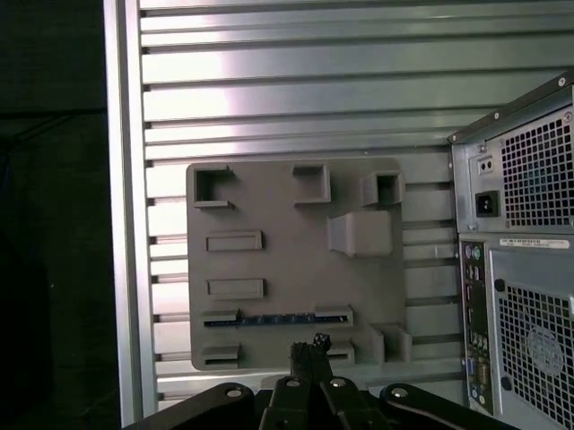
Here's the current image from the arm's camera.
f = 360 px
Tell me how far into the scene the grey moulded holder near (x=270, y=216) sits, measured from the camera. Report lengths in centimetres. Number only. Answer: 35.9
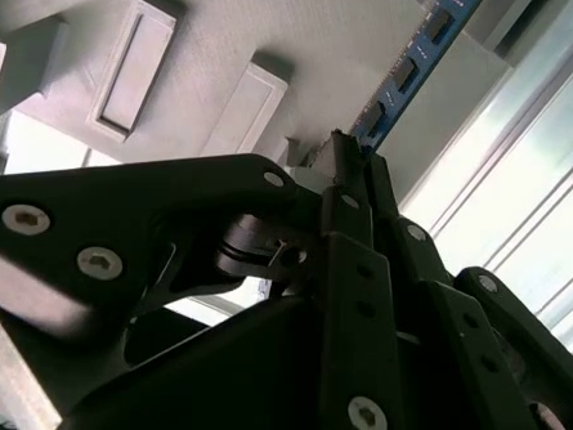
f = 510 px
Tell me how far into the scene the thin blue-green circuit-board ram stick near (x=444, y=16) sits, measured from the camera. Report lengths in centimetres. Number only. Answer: 13.9
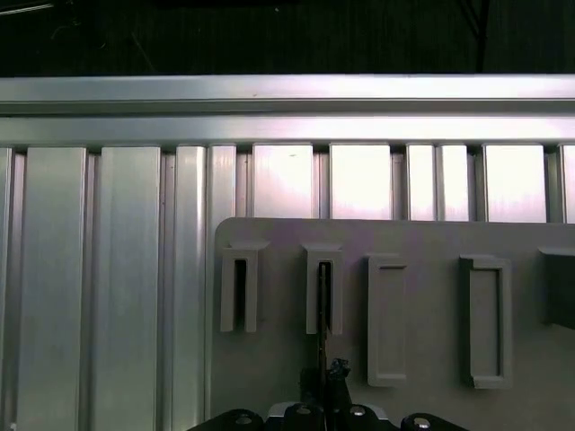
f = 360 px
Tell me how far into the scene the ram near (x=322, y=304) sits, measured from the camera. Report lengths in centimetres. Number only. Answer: 15.1
